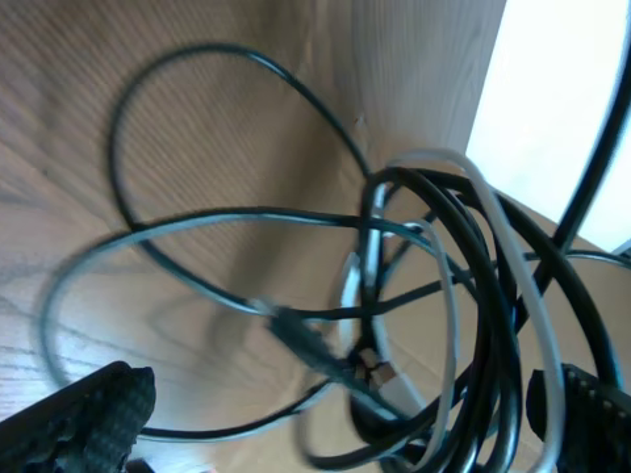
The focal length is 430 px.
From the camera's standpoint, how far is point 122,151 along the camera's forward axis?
23.3cm

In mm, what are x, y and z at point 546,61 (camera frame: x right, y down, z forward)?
(326, -248, 577)

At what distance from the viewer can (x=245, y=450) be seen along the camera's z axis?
2.800ft

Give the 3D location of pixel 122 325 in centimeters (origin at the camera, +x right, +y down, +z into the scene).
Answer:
(-14.2, 6.6, 32.6)

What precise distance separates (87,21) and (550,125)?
0.689m

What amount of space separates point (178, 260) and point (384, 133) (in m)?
0.278

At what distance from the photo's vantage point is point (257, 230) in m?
0.397

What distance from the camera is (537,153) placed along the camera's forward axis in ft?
2.437

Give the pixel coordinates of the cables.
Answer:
(480, 250)

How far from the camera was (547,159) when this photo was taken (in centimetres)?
73.7

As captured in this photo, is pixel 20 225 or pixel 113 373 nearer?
pixel 113 373

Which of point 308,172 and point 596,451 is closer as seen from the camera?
point 596,451

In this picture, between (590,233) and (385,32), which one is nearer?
(385,32)

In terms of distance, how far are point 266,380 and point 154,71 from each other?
609mm

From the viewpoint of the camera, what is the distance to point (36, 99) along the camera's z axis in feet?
0.607

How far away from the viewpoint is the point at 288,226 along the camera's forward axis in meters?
0.445

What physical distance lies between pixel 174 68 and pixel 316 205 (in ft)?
0.843

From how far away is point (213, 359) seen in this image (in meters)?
0.497
